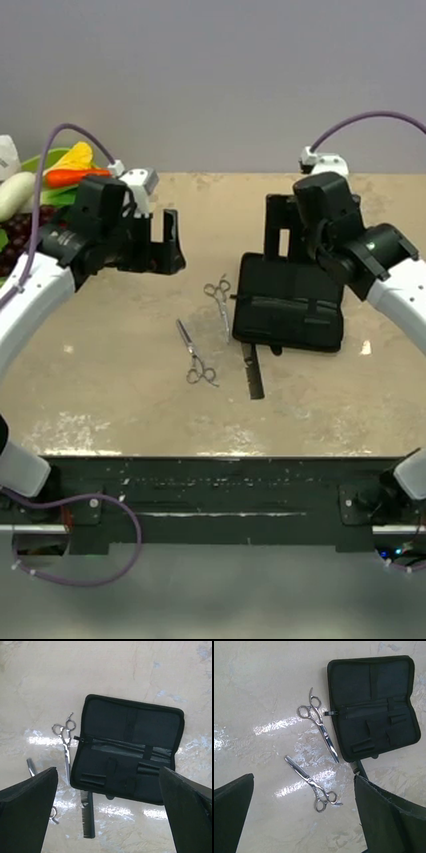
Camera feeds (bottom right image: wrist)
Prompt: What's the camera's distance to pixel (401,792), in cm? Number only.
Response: 45.0

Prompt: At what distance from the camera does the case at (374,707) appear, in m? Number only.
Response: 0.400

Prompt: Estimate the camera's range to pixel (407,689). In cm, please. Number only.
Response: 42.9

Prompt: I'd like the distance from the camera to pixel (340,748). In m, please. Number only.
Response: 0.373

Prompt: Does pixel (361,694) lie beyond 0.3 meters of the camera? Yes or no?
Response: yes

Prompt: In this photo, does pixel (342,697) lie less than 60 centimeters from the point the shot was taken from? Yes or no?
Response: yes

